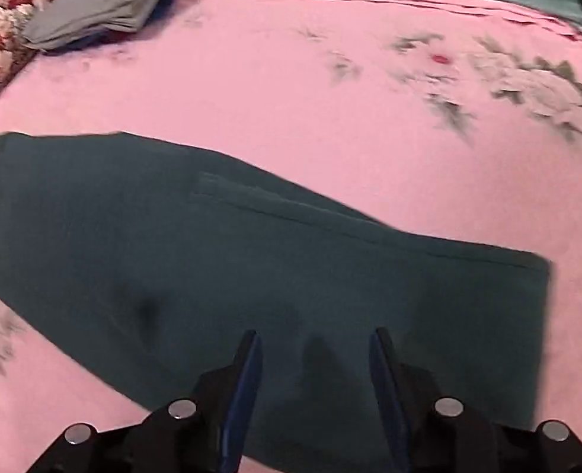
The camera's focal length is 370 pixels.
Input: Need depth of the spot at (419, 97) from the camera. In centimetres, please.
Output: The camera is 28.8 centimetres from the spot at (419, 97).
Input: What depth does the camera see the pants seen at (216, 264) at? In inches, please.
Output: Depth: 7.9 inches.
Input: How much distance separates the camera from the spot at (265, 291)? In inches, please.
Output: Looks like 7.3 inches.
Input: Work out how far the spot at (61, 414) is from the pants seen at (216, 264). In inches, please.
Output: About 5.3 inches.
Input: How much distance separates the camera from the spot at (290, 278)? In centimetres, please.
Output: Close to 18.6 centimetres.
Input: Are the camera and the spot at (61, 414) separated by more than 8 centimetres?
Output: yes
